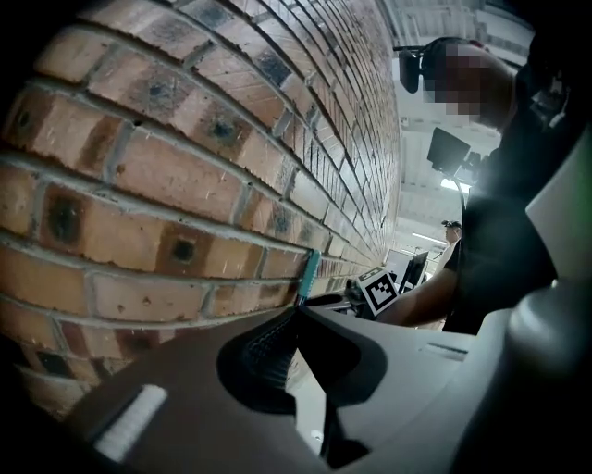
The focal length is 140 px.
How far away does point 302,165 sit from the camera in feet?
0.65

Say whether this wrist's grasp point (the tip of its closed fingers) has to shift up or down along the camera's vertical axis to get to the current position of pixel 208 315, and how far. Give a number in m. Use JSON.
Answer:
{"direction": "down", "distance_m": 0.046}

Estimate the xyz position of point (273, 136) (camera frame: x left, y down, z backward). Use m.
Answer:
(0.027, -0.120, -0.147)

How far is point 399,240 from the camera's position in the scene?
170.02 inches

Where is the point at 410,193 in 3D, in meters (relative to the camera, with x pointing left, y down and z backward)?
(-2.512, -0.939, -2.496)

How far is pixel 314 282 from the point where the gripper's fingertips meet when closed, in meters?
0.24

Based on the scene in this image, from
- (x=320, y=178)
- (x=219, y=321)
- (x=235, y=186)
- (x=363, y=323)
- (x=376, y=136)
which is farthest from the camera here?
(x=376, y=136)

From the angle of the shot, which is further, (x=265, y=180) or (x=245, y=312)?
(x=245, y=312)

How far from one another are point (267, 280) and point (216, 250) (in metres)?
0.10

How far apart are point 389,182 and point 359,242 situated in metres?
0.73

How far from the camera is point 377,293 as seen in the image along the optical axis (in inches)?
8.81

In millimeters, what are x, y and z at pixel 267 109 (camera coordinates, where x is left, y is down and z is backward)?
(33, -147, -128)

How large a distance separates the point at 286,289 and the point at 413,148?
278.4 cm

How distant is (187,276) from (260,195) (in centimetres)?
11.9

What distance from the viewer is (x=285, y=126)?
154 millimetres

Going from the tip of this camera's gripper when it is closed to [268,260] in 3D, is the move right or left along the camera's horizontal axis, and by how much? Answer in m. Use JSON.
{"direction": "left", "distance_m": 0.048}

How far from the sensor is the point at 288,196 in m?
0.20

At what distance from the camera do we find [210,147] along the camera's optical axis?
10.3 centimetres

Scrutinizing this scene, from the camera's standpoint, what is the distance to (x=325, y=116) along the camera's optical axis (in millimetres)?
202

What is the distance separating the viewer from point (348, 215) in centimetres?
39.3

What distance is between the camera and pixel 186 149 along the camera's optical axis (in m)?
0.09

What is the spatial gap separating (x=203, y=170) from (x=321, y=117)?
214 millimetres

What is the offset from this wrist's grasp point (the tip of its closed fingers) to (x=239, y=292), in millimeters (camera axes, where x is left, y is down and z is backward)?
(84, 22, -63)

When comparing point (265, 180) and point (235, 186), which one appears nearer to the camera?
point (235, 186)

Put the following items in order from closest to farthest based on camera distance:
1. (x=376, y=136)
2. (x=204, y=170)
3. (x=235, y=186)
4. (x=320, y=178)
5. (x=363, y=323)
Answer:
1. (x=363, y=323)
2. (x=204, y=170)
3. (x=235, y=186)
4. (x=320, y=178)
5. (x=376, y=136)

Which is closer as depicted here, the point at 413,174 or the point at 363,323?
the point at 363,323

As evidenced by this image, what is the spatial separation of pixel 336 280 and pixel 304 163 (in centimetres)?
41.4
